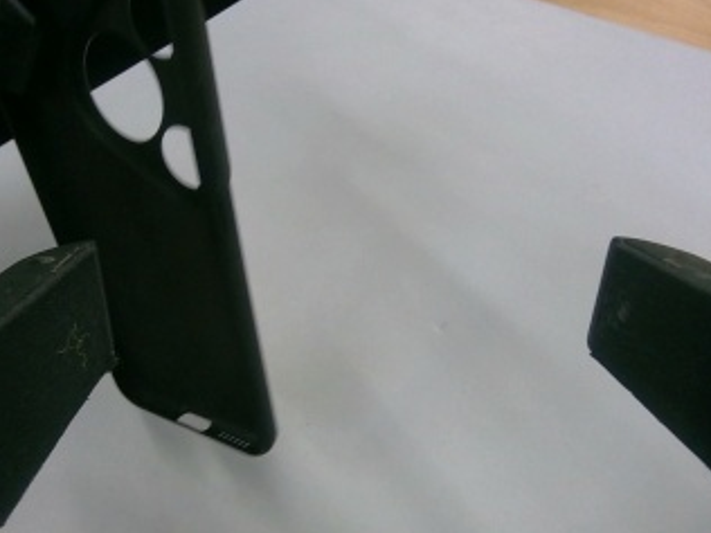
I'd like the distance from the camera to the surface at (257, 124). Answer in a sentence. Along the camera's viewing axis, the surface at (257, 124) is 37.1 cm out.
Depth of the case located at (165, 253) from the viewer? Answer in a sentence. The case located at (165, 253) is at a depth of 14.3 cm.
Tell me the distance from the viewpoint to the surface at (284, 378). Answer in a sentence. The z-distance from the camera to the surface at (284, 378) is 24.8 cm.
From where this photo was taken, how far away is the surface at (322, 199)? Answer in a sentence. Looking through the camera, the surface at (322, 199) is about 31.3 cm away.
